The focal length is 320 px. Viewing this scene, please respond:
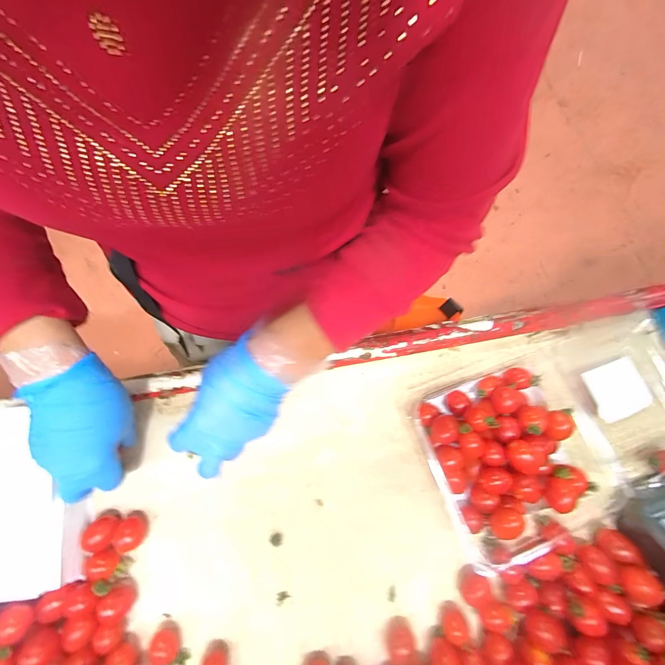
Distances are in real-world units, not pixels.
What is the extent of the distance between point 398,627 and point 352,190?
407 mm

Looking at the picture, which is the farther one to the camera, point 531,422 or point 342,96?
point 531,422

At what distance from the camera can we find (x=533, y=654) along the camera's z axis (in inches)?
11.54

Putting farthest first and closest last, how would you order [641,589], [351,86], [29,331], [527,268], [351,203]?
[527,268], [641,589], [29,331], [351,203], [351,86]

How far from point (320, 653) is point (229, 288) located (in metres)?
0.365

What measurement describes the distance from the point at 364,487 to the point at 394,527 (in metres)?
0.051

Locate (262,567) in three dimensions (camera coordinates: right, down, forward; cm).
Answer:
(-7.4, 24.6, 33.2)

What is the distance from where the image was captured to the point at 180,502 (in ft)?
1.144

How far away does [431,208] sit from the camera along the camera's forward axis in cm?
23.3

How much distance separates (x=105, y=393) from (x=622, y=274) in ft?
5.599

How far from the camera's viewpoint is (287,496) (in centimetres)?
34.9

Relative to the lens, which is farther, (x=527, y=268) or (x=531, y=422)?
(x=527, y=268)

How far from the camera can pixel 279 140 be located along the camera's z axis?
0.457ft

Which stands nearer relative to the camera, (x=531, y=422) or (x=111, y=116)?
(x=111, y=116)

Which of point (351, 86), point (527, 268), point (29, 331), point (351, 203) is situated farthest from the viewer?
point (527, 268)

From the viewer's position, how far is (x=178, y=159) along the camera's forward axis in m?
0.153

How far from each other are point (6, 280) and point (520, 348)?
20.40 inches

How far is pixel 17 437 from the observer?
349mm

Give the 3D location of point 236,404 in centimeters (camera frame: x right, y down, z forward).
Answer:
(-8.1, 6.1, 26.9)

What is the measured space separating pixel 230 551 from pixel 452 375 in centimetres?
32.2

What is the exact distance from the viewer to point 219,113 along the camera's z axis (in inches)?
5.55

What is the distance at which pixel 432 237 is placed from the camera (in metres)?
0.244

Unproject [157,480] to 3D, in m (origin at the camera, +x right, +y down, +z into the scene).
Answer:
(-0.196, 0.165, 0.354)
